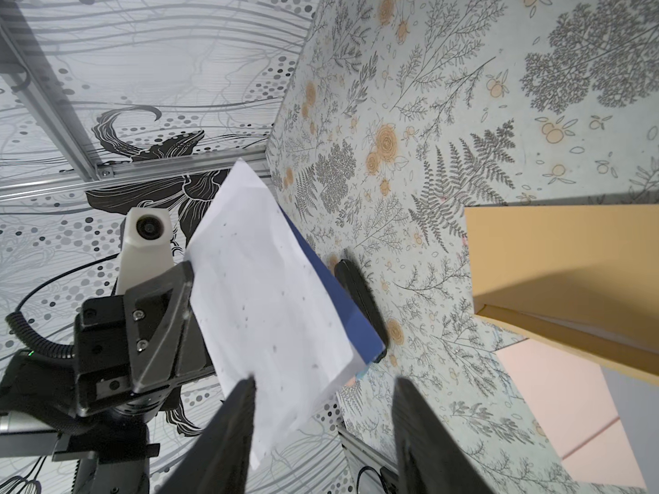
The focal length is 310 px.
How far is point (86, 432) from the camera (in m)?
0.247
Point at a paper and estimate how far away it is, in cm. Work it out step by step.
Location: (262, 305)
Edges: (205, 213), (308, 417)
Size in the image = sqrt((308 - 205)^2 + (417 - 213)^2) = 229 px
True size ≈ 12.1 cm
Distance from the camera = focal length * true size / size in the image = 310 * 12.1 / 229 = 16.4 cm
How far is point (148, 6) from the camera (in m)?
0.425
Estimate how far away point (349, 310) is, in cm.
13.4
